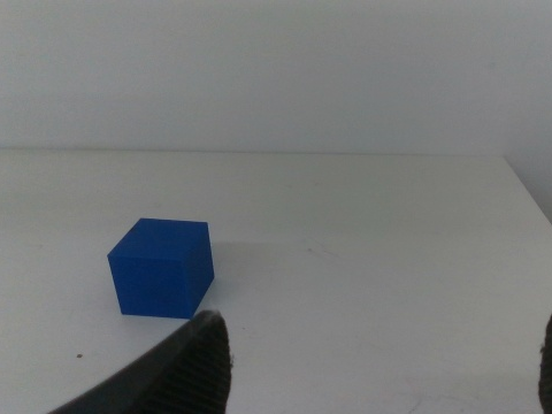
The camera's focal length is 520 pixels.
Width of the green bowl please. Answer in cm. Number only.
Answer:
no green bowl visible
